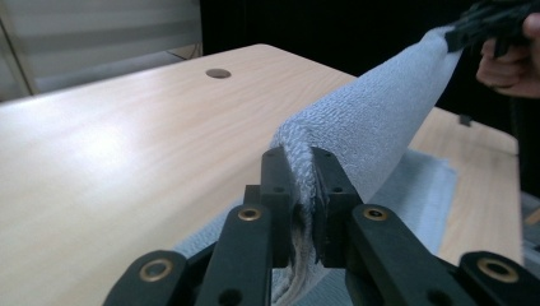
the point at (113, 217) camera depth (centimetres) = 25
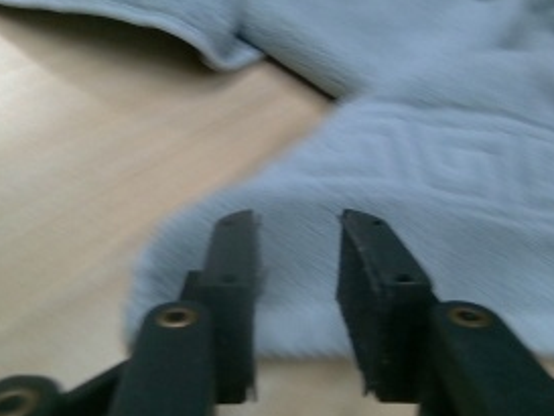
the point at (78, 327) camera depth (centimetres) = 12
